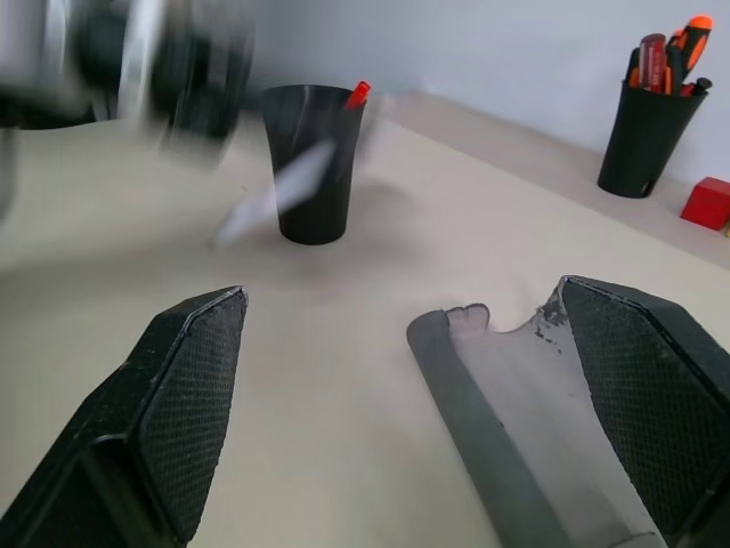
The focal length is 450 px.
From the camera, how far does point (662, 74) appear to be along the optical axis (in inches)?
17.27

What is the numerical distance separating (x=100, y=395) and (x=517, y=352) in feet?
0.85

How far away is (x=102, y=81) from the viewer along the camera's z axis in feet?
0.66

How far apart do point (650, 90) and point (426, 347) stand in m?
0.39

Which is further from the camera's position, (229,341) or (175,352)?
(229,341)

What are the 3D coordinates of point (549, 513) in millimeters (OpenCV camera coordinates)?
(80, 102, 190)

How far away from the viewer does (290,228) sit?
0.37 meters

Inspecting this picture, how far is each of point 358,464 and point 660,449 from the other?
0.17 meters

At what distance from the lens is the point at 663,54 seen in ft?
1.42

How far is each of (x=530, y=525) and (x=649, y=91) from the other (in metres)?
0.44

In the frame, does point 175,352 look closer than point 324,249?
Yes

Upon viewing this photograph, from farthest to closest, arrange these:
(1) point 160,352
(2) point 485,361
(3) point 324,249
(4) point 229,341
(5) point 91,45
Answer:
(3) point 324,249 > (2) point 485,361 > (5) point 91,45 > (4) point 229,341 > (1) point 160,352

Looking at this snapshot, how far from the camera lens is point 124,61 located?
0.20 meters

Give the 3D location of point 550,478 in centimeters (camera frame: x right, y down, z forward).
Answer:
(9.0, 9.8, 21.3)

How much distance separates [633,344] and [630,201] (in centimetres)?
50.1

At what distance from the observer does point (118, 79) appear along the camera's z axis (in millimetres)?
201

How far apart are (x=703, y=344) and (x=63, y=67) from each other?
24.5 cm

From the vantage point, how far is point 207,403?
0.08 m

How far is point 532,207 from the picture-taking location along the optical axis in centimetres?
46.4

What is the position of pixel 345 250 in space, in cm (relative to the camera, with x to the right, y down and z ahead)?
(-1.3, -1.9, 37.2)

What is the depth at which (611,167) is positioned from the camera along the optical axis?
0.51 meters

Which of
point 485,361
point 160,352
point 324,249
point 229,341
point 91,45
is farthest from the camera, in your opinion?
point 324,249

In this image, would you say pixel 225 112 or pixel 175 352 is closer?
pixel 175 352
